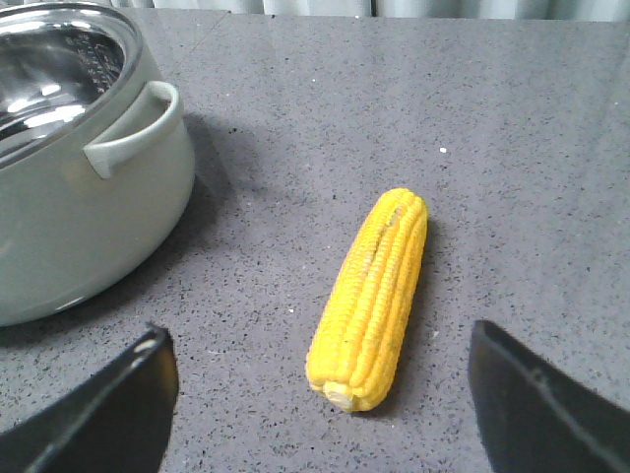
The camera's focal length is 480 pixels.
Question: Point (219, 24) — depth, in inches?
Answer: 26.1 inches.

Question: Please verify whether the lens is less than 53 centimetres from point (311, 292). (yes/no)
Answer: Yes.

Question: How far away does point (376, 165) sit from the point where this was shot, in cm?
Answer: 42.6 centimetres.

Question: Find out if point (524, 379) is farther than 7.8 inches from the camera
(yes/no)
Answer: No.

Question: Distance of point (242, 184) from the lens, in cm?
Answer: 42.9 centimetres.

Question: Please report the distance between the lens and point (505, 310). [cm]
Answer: 31.3 centimetres.

